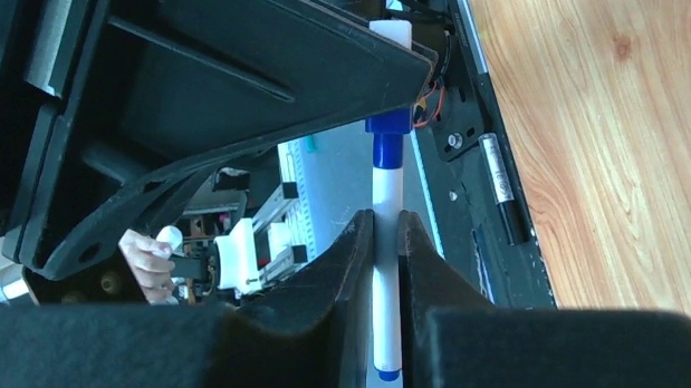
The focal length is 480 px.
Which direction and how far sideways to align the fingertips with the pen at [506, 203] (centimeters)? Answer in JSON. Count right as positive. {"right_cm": 8.1}
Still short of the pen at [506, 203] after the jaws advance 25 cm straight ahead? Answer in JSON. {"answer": false}
